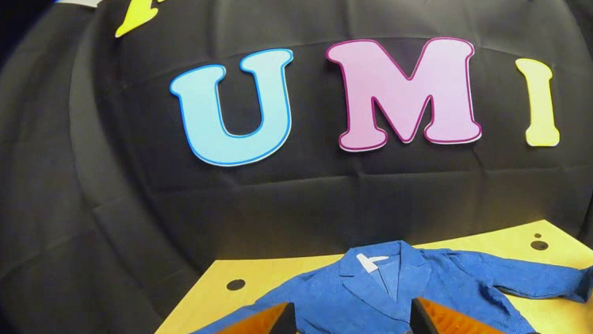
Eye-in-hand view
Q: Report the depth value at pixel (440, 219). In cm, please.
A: 58.3 cm
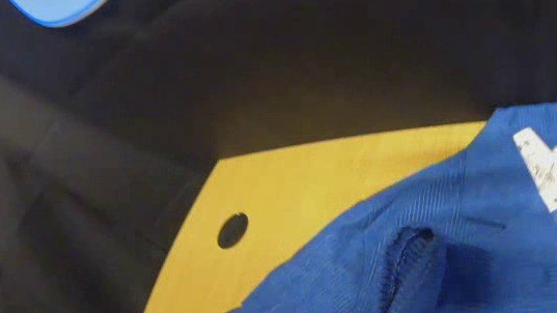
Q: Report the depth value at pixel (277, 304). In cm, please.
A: 26.0 cm
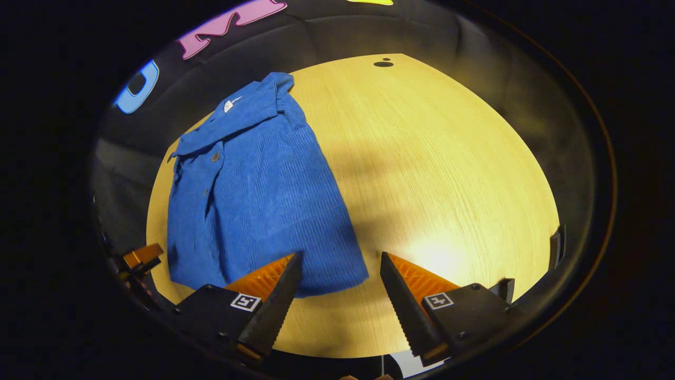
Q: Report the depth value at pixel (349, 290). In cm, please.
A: 13.9 cm
